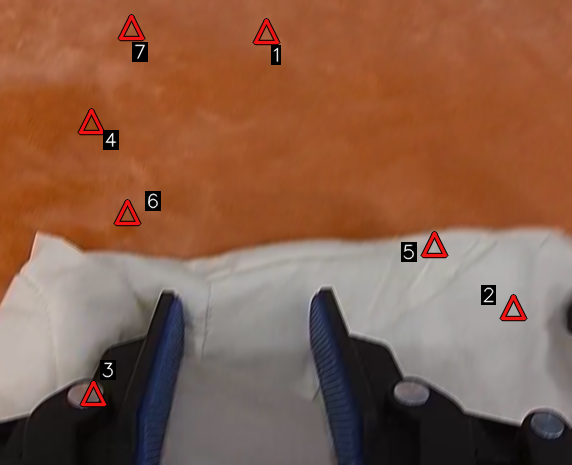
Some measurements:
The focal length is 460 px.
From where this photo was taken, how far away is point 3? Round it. ~7 cm
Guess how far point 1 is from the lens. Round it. ~21 cm
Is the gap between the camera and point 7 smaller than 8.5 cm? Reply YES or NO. NO
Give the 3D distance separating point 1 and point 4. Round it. ~10 cm
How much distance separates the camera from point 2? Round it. ~15 cm
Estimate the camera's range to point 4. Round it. ~15 cm
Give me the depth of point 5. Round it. ~16 cm
